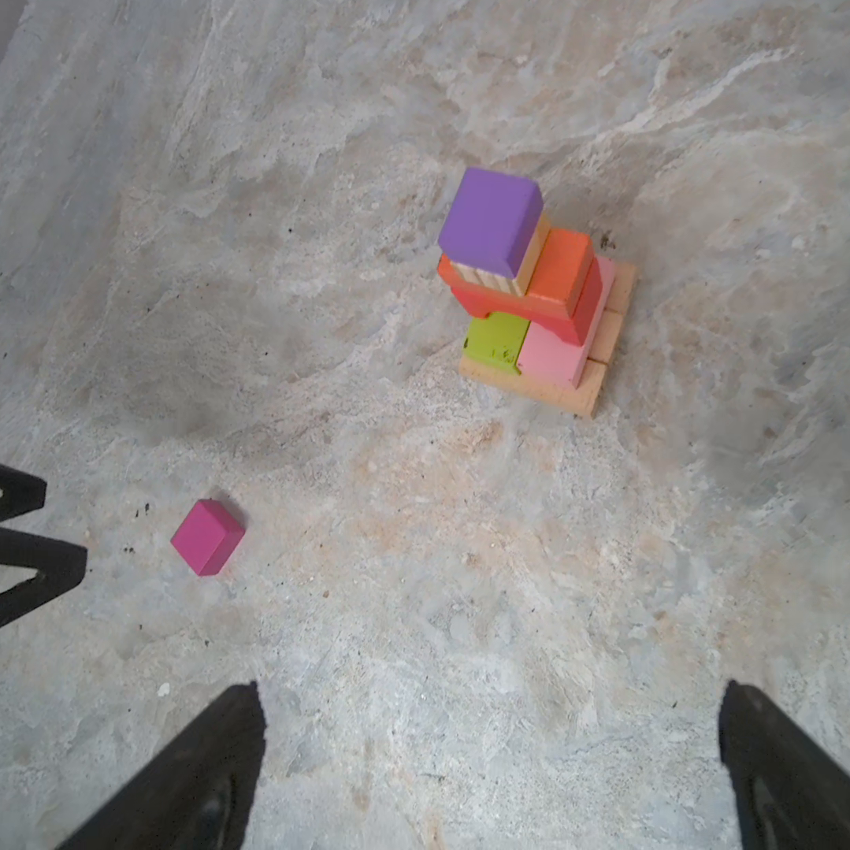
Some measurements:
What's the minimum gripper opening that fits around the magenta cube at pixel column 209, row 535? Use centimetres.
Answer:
Something like 3.4 centimetres.
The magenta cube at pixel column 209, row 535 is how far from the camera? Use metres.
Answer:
About 0.306 metres.
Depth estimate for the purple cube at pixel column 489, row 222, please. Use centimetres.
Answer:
The camera is 19.3 centimetres from the purple cube at pixel column 489, row 222.
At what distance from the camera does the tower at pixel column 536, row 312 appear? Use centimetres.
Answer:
Estimated at 22.7 centimetres.
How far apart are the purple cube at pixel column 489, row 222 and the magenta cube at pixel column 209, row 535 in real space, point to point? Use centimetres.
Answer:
23.6 centimetres
